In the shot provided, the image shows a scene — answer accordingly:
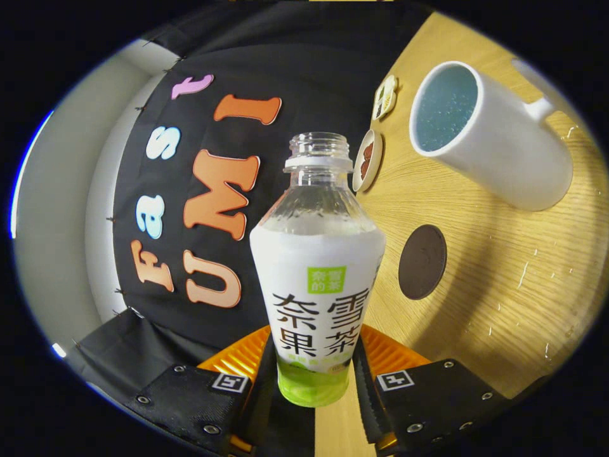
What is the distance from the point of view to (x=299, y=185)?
0.295ft

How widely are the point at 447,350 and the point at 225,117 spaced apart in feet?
3.466

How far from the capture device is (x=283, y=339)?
94 mm

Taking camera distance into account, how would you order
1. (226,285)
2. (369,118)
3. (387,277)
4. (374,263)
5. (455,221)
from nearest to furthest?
(374,263)
(455,221)
(387,277)
(369,118)
(226,285)

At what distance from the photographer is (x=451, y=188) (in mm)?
230

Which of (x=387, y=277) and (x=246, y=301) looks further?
(x=246, y=301)

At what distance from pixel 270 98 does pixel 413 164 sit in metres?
0.714

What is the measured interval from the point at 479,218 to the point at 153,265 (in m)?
1.230

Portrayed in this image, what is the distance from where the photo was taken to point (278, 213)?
8.5cm

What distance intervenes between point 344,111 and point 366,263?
2.793 ft

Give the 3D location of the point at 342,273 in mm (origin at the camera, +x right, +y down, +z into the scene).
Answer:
(14, 19, 75)

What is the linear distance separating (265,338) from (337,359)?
0.049 meters

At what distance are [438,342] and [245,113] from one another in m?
0.998

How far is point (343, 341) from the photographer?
0.090m

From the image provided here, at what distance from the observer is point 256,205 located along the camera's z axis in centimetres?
76.4

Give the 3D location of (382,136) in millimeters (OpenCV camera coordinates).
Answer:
(227, -320, 534)

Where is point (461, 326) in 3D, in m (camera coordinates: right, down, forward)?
(0.176, 0.125, 0.158)

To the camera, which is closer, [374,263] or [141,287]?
[374,263]

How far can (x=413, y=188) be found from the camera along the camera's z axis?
0.335 metres

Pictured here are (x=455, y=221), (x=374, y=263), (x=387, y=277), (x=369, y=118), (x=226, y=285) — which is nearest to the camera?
(x=374, y=263)

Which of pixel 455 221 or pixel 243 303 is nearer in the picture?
pixel 455 221

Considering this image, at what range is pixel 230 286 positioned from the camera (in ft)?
2.707

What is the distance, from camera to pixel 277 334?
9.6 cm
